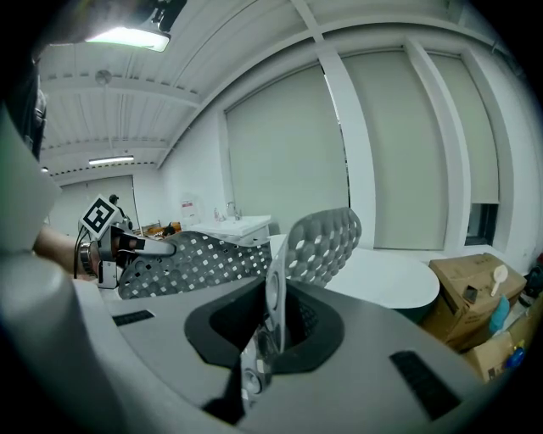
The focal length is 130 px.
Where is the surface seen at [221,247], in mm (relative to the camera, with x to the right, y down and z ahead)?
(-112, 73, 271)

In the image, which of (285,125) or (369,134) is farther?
(285,125)

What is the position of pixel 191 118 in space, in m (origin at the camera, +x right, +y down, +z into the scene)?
(-1.460, -1.752, 1.763)

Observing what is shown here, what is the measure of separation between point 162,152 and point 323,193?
4.392 m

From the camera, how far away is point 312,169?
4.014 feet

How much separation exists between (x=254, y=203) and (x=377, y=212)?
1.407 m

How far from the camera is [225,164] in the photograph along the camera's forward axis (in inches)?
69.94

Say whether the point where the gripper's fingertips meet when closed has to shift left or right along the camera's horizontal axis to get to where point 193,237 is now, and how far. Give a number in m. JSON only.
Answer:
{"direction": "left", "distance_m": 0.158}

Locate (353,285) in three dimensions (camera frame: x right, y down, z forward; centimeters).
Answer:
(47.6, 41.3, 62.6)

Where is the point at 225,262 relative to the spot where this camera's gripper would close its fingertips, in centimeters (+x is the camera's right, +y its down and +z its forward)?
(-9.8, 5.3, 16.3)

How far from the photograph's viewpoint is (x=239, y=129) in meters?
1.613

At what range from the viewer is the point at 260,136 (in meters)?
1.458

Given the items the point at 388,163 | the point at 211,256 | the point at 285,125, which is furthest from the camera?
the point at 285,125

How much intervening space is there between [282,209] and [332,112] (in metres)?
1.166

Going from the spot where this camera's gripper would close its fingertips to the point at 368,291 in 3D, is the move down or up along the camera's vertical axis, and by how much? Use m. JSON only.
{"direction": "down", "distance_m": 0.355}

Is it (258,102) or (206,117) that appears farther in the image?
(206,117)

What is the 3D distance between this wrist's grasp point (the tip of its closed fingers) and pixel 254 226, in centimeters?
109.9

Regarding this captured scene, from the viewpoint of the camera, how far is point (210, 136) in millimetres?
1758

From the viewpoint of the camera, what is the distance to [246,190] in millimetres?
1745

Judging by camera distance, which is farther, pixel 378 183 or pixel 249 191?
pixel 249 191

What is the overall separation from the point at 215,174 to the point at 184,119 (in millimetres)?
1552

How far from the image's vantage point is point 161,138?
7.567 feet

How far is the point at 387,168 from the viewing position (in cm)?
85.2

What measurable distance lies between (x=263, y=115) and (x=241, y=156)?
617 millimetres

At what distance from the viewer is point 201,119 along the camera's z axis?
6.021 feet

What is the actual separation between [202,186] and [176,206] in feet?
5.287

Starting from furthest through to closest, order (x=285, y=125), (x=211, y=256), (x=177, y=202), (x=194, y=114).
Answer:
1. (x=177, y=202)
2. (x=194, y=114)
3. (x=285, y=125)
4. (x=211, y=256)
